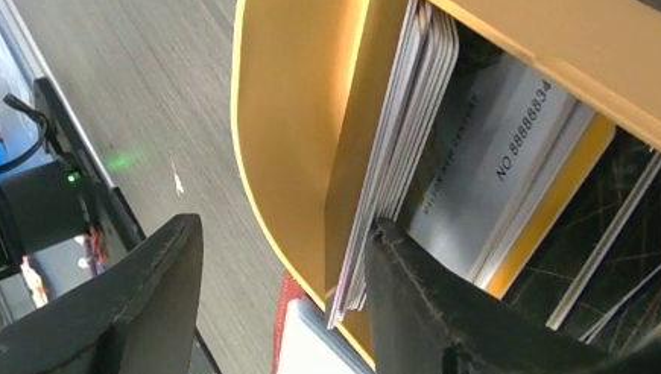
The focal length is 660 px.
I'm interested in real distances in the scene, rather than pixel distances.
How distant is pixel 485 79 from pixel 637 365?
0.111 m

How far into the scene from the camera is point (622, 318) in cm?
14.0

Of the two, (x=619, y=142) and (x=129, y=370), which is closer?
(x=129, y=370)

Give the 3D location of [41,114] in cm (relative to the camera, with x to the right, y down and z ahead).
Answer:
(-23.4, -5.8, 51.7)

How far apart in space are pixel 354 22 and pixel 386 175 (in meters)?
0.041

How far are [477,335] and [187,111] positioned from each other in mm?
260

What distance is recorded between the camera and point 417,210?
0.167 meters

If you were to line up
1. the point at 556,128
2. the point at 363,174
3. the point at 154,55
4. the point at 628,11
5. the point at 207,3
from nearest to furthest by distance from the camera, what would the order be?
the point at 628,11
the point at 556,128
the point at 363,174
the point at 207,3
the point at 154,55

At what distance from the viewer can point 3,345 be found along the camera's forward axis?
75mm

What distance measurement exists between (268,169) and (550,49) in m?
0.096

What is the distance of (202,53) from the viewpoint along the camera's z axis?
0.286 meters

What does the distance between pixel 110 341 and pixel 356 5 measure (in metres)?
0.112

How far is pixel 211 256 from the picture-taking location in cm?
36.3

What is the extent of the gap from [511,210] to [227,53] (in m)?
0.156

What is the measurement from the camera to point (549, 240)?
0.477ft

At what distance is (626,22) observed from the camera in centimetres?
11.2

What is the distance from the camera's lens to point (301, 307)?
0.889 feet

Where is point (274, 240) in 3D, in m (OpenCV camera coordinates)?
(-0.016, 0.015, 0.182)

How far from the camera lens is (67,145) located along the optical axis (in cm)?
50.4

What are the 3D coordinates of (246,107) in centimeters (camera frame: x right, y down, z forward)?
(-2.2, -2.1, 17.1)

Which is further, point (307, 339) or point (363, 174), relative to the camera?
point (307, 339)

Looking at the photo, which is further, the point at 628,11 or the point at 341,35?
the point at 341,35

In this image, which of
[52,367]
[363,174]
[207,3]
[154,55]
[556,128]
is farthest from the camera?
[154,55]
